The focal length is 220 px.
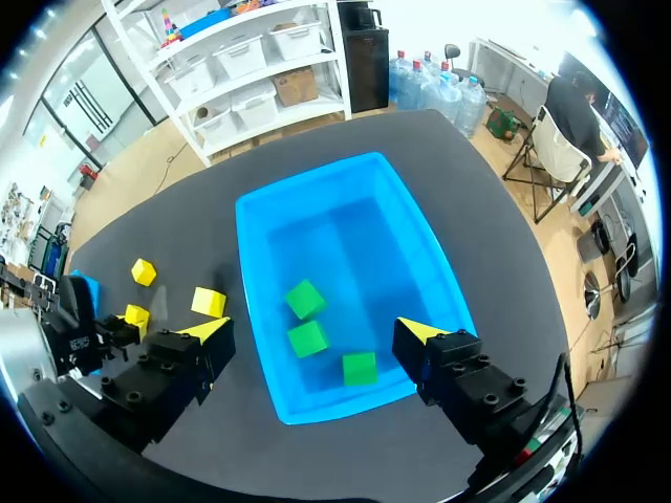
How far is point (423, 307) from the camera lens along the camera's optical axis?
8.38 inches

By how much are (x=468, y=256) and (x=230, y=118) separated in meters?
1.499

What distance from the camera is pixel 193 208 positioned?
33.6 centimetres

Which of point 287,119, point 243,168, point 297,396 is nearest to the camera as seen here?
point 297,396

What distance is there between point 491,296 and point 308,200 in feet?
0.829

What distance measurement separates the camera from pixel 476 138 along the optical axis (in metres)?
1.193

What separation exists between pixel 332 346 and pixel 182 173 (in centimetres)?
195.2

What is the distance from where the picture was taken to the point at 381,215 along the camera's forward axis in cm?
26.6

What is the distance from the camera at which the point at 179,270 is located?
28.9 cm

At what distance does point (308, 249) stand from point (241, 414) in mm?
224

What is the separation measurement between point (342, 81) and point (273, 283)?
4.724ft

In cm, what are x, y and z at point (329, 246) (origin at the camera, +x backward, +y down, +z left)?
(-26.1, 0.2, -0.9)

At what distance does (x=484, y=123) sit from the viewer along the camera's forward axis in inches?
48.83

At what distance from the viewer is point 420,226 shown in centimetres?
18.2

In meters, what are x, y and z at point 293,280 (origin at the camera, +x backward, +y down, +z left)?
(-0.252, 0.041, 0.034)

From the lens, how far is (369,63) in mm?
1095

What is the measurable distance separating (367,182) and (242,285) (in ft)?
0.650

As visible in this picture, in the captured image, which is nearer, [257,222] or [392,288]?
[392,288]

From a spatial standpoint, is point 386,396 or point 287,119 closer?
point 386,396

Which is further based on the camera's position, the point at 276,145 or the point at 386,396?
the point at 276,145

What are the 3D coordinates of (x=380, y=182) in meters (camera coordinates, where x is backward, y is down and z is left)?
(-0.242, -0.071, -0.066)

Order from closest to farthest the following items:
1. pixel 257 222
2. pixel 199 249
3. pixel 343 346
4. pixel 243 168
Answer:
pixel 343 346, pixel 257 222, pixel 199 249, pixel 243 168

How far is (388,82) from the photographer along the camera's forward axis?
1250 millimetres
